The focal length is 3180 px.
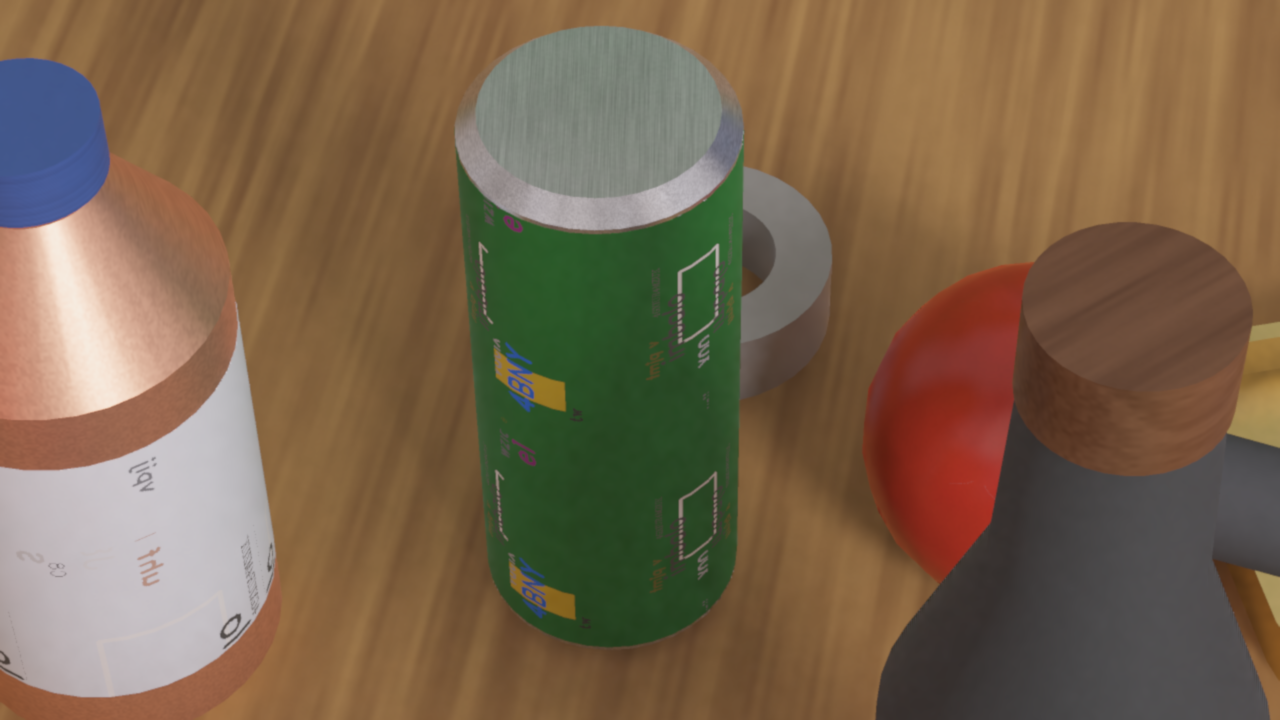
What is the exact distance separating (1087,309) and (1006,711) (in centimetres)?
7.0

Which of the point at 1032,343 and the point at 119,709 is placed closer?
the point at 1032,343

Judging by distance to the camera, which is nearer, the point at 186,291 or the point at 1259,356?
the point at 186,291

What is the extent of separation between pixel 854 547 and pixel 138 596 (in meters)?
0.157

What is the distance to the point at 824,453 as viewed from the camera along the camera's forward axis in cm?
69.9

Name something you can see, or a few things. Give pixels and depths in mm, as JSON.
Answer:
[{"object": "can", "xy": [605, 329], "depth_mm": 585}]

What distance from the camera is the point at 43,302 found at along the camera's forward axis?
1.870ft

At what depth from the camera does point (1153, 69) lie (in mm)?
778

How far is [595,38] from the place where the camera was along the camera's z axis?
0.592 metres

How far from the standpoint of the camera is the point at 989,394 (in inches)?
24.62

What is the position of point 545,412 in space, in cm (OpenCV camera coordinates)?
(-1.8, 1.0, 60.6)

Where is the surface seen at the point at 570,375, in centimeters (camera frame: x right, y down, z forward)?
(-1.3, 0.3, 59.5)

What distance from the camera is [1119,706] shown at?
45.0 centimetres

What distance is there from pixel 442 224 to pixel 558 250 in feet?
0.589

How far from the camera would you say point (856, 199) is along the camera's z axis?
2.461 ft

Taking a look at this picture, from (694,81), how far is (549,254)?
0.142 ft

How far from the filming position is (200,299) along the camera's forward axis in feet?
1.929

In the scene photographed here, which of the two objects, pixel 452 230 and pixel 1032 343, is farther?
pixel 452 230
